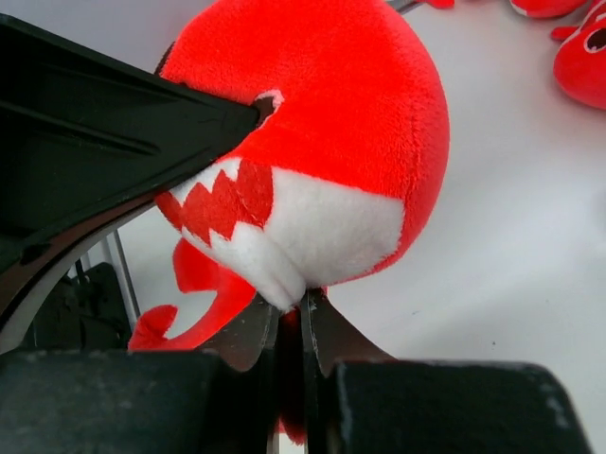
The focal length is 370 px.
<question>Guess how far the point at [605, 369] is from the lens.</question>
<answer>It's roughly 32 centimetres from the lens.</answer>
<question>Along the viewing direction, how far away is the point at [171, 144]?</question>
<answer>Somewhere near 12 centimetres.</answer>
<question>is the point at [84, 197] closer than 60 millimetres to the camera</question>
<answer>No.</answer>
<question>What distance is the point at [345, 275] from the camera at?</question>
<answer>Maybe 12 centimetres.</answer>
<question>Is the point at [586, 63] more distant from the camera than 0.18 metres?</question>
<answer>Yes.</answer>
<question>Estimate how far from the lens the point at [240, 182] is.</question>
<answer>Around 11 centimetres.</answer>
